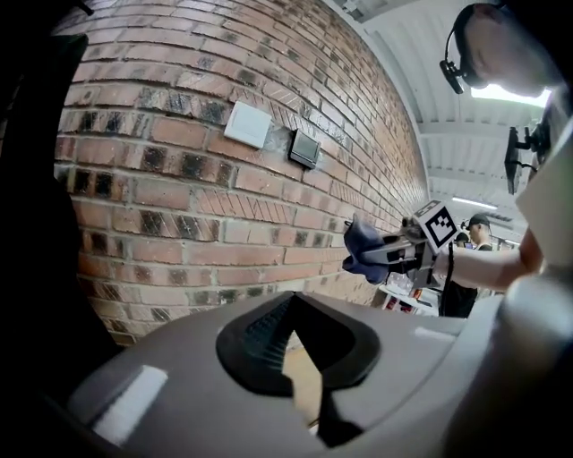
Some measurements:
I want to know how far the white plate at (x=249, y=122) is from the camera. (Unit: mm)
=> 232 mm
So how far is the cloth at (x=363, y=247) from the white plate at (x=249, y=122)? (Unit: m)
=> 0.327 m
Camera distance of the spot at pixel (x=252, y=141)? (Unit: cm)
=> 24.8 cm
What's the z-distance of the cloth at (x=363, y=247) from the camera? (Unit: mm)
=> 213 mm
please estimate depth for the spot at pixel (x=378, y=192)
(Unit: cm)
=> 61.8 cm
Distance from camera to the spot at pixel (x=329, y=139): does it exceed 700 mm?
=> no
